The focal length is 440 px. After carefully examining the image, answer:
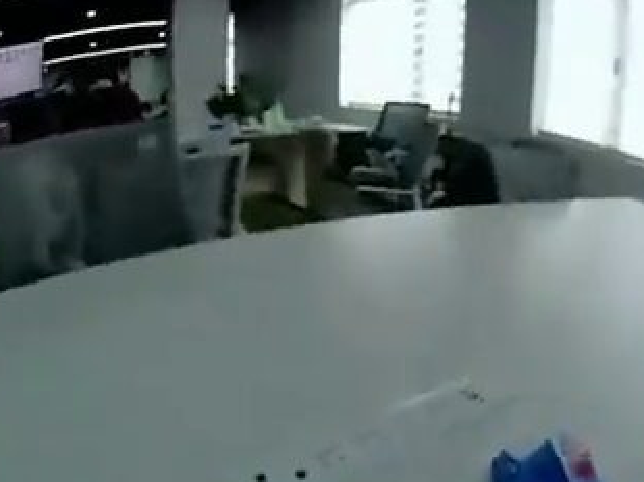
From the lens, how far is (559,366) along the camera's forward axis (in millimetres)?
412

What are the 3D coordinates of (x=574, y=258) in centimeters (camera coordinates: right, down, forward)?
(43.7, 1.8, 68.2)

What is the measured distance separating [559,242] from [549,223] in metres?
0.109

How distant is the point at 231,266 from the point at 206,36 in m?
5.071

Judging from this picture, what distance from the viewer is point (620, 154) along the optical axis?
1847mm

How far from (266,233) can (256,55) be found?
16.873 feet

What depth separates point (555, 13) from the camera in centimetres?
204.4

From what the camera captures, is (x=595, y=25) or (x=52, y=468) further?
(x=595, y=25)

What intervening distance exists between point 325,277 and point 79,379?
367 mm

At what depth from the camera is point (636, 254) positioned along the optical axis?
0.703 metres

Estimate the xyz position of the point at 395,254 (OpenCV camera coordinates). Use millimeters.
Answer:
(119, 21, 709)

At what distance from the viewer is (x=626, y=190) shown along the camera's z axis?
5.995 feet

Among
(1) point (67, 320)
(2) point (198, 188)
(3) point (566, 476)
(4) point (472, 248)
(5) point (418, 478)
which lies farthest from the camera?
(2) point (198, 188)

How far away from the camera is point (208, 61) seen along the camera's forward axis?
16.210 ft

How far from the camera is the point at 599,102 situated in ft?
6.374

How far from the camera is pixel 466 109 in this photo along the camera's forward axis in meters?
2.782

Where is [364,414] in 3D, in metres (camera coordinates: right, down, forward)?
(0.036, 0.156, 0.376)

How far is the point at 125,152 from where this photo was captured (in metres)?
0.874

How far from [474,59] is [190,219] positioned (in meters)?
2.400

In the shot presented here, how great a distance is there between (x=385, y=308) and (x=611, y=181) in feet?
6.516

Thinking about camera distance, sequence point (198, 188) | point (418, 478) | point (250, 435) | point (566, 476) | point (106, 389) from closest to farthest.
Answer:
point (566, 476)
point (418, 478)
point (250, 435)
point (106, 389)
point (198, 188)

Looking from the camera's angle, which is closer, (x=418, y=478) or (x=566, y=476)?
(x=566, y=476)

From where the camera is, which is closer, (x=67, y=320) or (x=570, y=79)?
(x=67, y=320)
